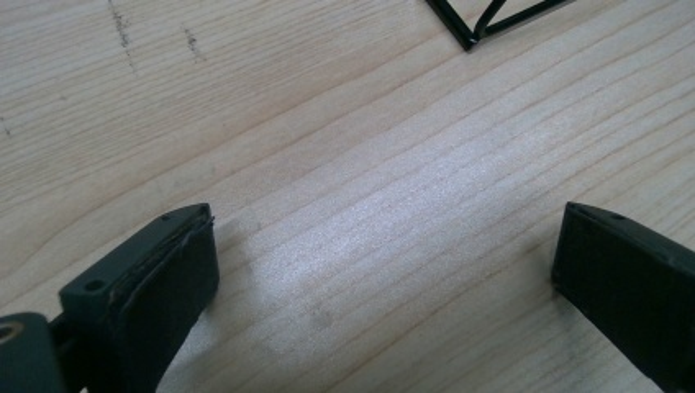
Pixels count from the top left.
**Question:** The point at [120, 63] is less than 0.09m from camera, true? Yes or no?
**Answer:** no

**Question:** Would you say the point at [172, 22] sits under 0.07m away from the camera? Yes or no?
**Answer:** no

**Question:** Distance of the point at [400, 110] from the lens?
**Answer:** Somewhere near 0.119m.

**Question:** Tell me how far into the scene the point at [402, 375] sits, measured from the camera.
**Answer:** Close to 0.099m.

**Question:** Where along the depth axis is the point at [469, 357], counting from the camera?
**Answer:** The depth is 0.100m.

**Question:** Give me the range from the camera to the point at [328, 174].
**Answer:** About 0.113m from the camera.

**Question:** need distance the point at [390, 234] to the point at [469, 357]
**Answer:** The distance is about 0.041m.

